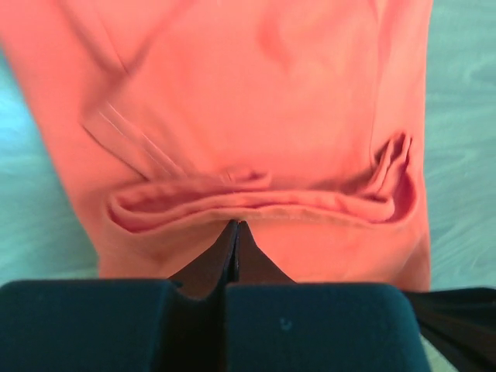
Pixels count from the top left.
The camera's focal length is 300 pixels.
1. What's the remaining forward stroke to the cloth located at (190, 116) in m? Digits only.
0.039
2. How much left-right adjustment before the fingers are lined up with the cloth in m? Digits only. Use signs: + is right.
-0.023
